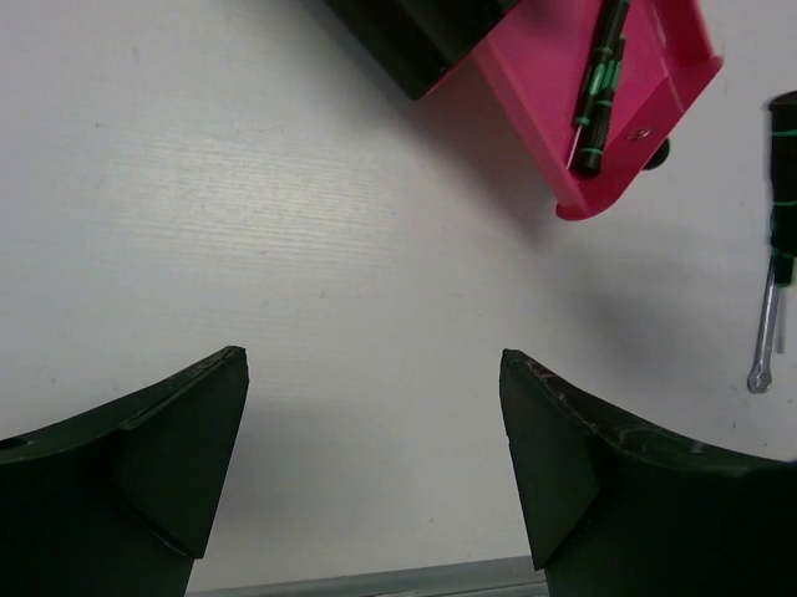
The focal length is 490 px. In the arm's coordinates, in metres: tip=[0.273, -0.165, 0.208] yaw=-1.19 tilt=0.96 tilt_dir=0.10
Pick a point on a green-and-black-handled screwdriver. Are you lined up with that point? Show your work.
Green-and-black-handled screwdriver: pixel (593, 143)
Where the gripper would land if it went straight down: (277, 334)
Offset right in the image ≈ 0.204 m
Offset up in the image ≈ 0.131 m
Image right, in the arm's axes = (cos(yaw), sin(yaw)) = (cos(-1.19), sin(-1.19)) = (0.372, -0.928)
Image up, in the arm's axes = (-sin(yaw), cos(yaw)) = (0.928, 0.372)
Move = offset right · image right + offset up · image up = 0.204 · (0.372, -0.928) + 0.131 · (0.928, 0.372) = (0.197, -0.141) m
New position = tip + move = (0.273, -0.165) + (0.197, -0.141) = (0.470, -0.306) m
Distance to move = √(0.197² + (-0.141)²) = 0.242 m
Lined up (within 0.02 m)? 0.242 ≥ 0.02, so no
